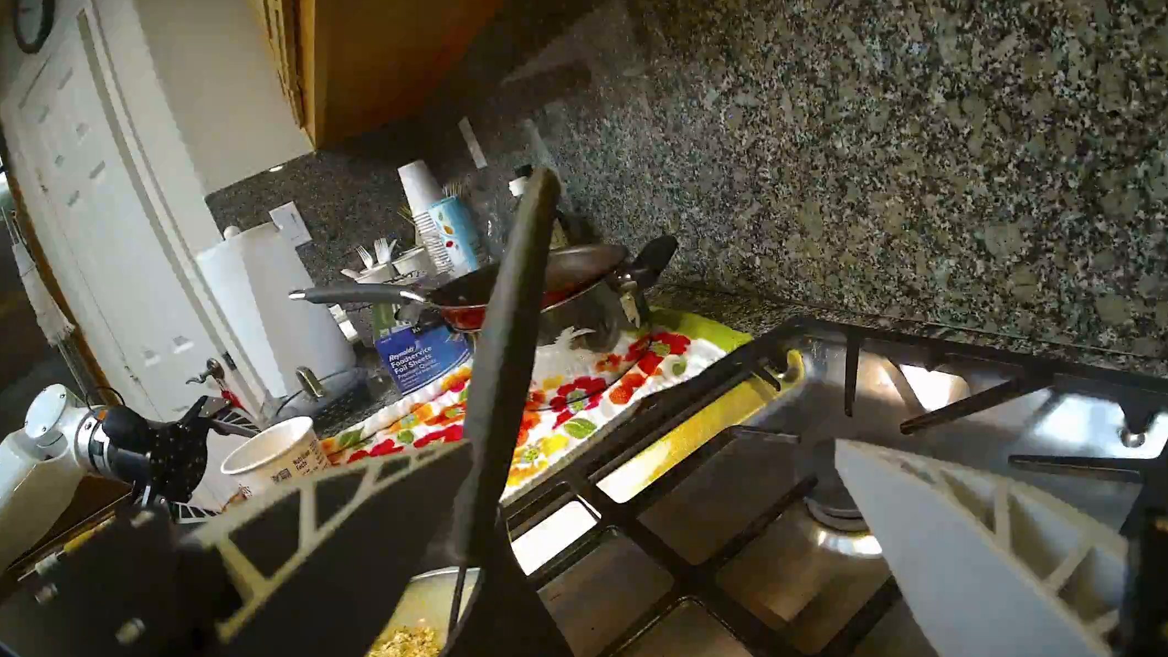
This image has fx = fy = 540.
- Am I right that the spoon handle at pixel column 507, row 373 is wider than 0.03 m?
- Nope
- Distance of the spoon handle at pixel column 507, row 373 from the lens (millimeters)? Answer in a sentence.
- The spoon handle at pixel column 507, row 373 has a depth from the camera of 156 mm.
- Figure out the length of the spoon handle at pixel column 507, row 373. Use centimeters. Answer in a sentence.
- In real life, the spoon handle at pixel column 507, row 373 is about 12.3 cm long.
